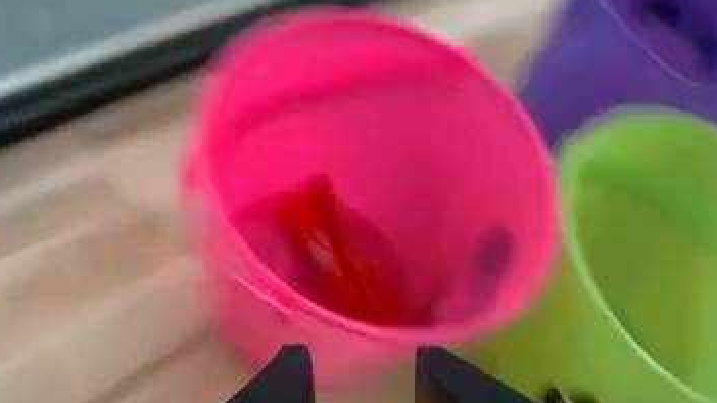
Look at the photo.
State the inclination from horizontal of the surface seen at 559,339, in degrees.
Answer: 81 degrees.
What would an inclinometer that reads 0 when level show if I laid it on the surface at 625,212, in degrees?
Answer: 74 degrees.
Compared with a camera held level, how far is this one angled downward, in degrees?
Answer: 53 degrees.
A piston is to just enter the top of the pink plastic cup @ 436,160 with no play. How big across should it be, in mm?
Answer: 139 millimetres.
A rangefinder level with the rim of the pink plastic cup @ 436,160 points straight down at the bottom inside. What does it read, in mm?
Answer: 109 millimetres.
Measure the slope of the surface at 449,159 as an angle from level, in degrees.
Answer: 80 degrees.
